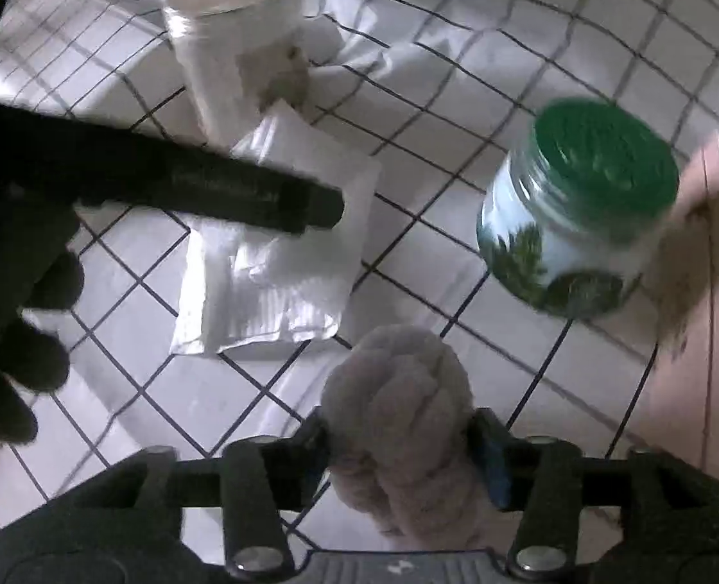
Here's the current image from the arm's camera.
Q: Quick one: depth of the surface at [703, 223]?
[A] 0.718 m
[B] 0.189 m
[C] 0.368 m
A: B
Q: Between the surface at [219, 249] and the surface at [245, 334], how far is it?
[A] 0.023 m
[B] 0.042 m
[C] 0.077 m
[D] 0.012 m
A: B
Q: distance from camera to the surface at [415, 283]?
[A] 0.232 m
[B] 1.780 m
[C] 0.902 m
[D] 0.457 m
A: A
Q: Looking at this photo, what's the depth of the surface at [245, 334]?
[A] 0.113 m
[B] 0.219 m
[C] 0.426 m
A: B
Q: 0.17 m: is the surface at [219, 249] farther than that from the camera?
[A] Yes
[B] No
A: A
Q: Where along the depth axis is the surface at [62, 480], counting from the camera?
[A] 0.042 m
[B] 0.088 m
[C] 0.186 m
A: C
